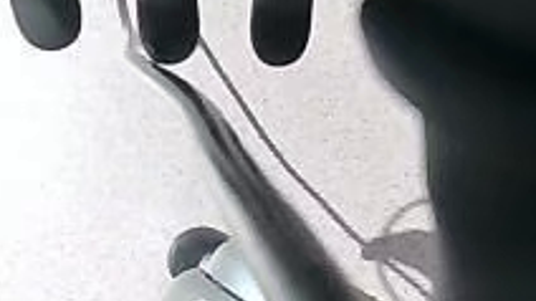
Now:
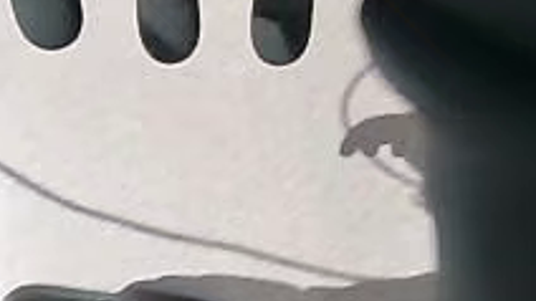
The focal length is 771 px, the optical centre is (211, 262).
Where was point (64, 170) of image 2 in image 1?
[278, 142]
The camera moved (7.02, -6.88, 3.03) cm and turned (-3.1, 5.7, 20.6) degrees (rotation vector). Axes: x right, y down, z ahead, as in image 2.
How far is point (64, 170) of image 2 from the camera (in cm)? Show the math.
In image 1: (278, 142)
Lens distortion: small
With the camera's turn undone = (278, 142) rotated by (3.1, -5.7, -20.6) degrees = (149, 97)
Shift in x = 149 - 64 = 85 px
Pixels from centre = 149 - 211 = -62 px
Depth = (focal length × move right - pixels from centre × move ahead) / shift = (771 × 7.02 - (-62) × 3.03) / 85 = (5412.42 - (-187.86)) / 85 = 5600.28 / 85 = 65.9 cm
